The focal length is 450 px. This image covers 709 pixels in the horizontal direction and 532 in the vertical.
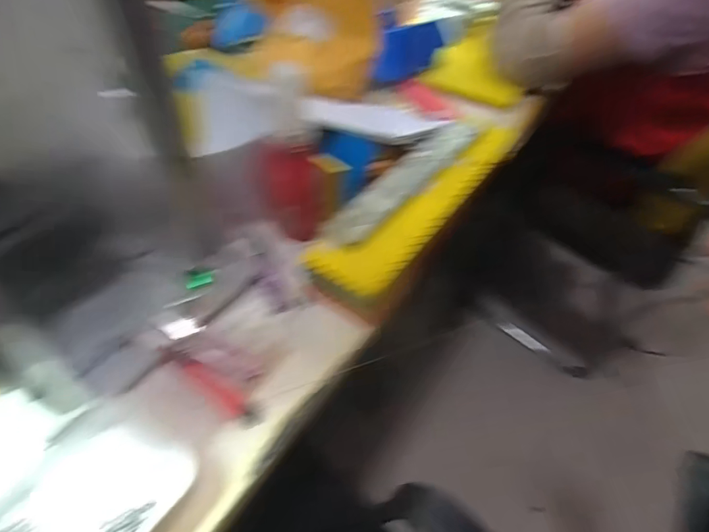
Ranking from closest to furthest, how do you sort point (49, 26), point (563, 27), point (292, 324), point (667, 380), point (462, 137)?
point (49, 26)
point (292, 324)
point (462, 137)
point (563, 27)
point (667, 380)

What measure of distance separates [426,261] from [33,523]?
90.3cm

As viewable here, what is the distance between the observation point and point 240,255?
1.531ft

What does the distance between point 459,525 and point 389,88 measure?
25.21 inches

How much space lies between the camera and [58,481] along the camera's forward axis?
0.326 m

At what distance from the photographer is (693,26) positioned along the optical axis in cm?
64.7

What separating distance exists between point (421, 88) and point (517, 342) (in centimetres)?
78.0

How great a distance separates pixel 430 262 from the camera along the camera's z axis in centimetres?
109.6

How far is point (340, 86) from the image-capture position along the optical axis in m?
0.712

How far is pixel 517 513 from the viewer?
3.303 feet

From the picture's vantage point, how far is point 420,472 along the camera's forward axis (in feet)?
3.416

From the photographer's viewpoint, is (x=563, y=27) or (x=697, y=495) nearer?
(x=697, y=495)

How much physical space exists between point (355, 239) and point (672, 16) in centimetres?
61.7

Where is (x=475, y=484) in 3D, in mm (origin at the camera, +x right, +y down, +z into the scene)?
(285, 514, 1047)

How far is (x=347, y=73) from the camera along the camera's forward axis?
0.706 meters

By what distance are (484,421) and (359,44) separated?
0.879 metres

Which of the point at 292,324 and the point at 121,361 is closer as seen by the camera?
the point at 121,361

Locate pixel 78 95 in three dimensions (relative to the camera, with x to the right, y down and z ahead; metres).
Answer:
(-0.224, -0.138, 0.361)

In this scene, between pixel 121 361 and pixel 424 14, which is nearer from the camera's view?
pixel 121 361

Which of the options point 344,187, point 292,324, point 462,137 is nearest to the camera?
point 292,324

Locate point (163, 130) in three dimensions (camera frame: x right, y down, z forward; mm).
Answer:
(-151, -107, 352)

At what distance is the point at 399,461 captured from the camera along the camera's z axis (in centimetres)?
104.2

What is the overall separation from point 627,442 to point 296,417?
1269 mm
